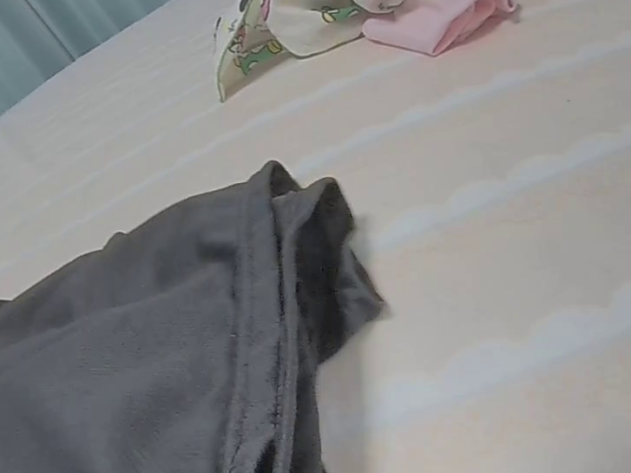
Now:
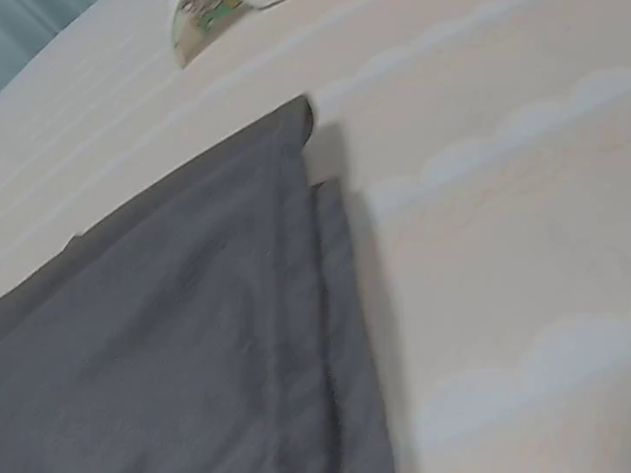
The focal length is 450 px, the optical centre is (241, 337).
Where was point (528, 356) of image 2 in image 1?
[535, 335]
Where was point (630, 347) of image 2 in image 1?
[612, 330]
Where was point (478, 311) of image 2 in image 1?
[495, 303]
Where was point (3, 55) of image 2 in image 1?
[19, 72]
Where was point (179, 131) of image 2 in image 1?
[222, 155]
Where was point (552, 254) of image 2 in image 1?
[552, 265]
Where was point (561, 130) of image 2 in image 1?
[559, 177]
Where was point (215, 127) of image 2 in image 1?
[259, 154]
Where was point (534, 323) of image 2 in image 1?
[539, 312]
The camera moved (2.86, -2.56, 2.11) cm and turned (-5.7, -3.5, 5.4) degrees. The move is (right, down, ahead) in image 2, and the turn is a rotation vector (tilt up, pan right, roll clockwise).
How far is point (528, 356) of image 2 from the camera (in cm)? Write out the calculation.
Match in image 1: (535, 335)
Lens distortion: too large to triangulate
Estimated depth ~ 9.4 cm
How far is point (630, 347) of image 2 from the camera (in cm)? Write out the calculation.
Match in image 1: (612, 330)
Lens distortion: too large to triangulate
Estimated depth ~ 8.1 cm
